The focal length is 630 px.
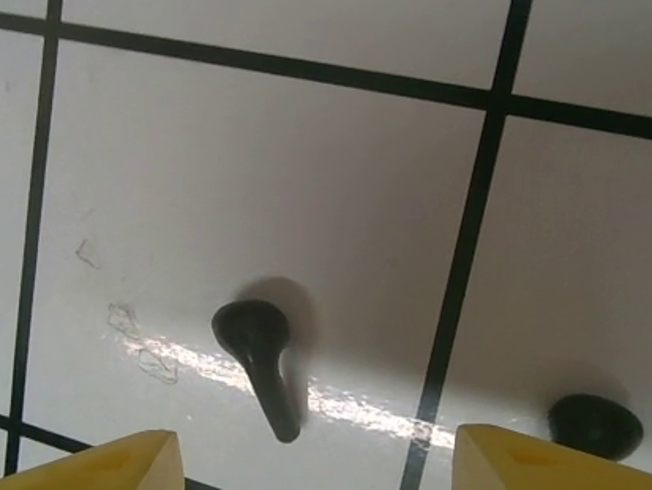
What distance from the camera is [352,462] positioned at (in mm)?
139

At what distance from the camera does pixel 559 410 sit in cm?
12.4

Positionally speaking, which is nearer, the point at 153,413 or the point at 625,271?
the point at 625,271

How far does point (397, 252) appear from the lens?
12.9 cm

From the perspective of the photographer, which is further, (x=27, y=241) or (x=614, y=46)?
(x=27, y=241)

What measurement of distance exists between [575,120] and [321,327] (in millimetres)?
66

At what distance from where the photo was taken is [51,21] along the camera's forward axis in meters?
0.14

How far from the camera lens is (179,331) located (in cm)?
14.4

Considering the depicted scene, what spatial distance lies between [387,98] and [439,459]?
0.08 meters

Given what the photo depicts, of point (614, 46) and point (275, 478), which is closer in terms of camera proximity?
point (614, 46)

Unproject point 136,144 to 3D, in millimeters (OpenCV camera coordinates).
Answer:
(-43, -23, 138)

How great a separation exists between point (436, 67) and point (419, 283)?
4.3 centimetres

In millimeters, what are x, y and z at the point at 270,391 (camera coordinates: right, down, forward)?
(-12, 31, 132)

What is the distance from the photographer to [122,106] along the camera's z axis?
0.14 metres

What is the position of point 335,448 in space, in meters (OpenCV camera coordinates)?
(0.002, 0.045, 0.140)

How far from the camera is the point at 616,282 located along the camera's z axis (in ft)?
0.40

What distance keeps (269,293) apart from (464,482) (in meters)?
0.06

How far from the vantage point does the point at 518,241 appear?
0.406ft

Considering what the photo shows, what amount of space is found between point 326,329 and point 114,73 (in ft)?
0.24

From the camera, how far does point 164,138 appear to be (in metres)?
0.14

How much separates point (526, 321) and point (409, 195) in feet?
0.11
